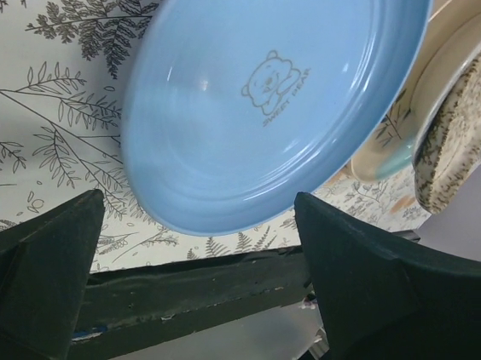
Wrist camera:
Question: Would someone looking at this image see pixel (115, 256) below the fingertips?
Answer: Yes.

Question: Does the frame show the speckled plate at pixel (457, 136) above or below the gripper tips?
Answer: The speckled plate at pixel (457, 136) appears above the gripper tips in the frame.

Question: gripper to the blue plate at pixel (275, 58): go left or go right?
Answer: Confirmed: right.

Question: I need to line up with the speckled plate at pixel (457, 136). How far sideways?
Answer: It's 9.1 in to the right.

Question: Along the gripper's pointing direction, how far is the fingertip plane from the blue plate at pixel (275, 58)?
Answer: Close to 3.2 in.

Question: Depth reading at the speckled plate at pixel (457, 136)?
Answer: The depth is 11.7 in.

